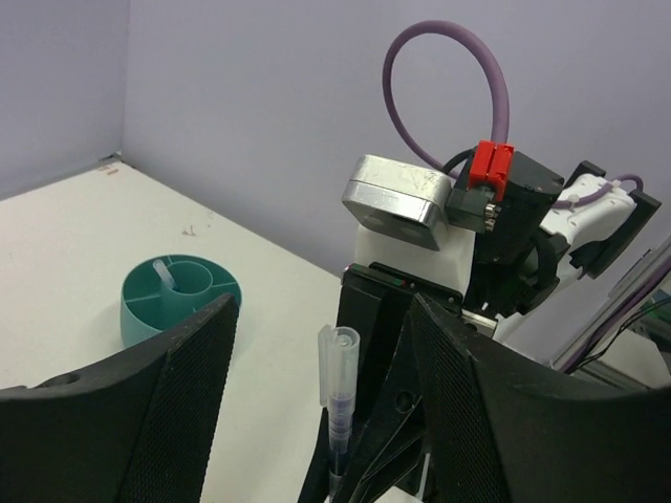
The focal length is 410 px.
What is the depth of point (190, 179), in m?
0.905
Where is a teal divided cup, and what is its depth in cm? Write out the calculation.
Location: (152, 308)
Endpoints: (121, 309), (226, 270)
Size in the image = sqrt((226 - 121)^2 + (309 - 270)^2) = 112 px
Real size ≈ 14.8 cm
Distance = focal length * real size / size in the image = 410 * 14.8 / 112 = 54.2 cm
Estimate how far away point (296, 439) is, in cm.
52.3
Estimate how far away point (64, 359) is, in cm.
50.0
